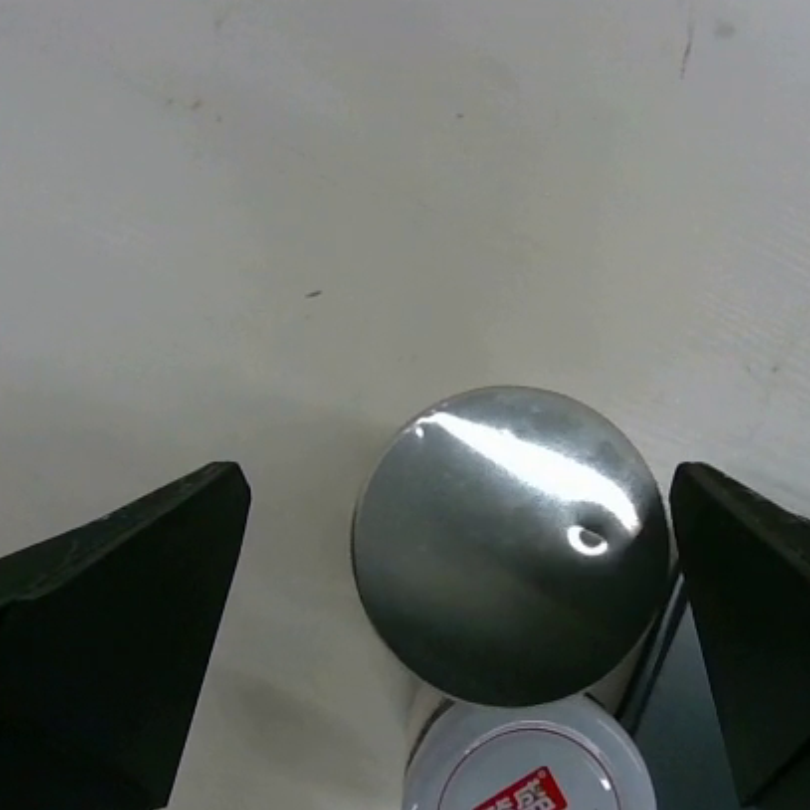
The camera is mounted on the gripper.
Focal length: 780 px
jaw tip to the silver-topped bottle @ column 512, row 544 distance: 2.1 centimeters
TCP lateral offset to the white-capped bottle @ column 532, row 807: right by 1.7 centimeters
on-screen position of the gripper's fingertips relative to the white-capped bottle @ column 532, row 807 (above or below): above
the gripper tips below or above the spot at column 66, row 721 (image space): above
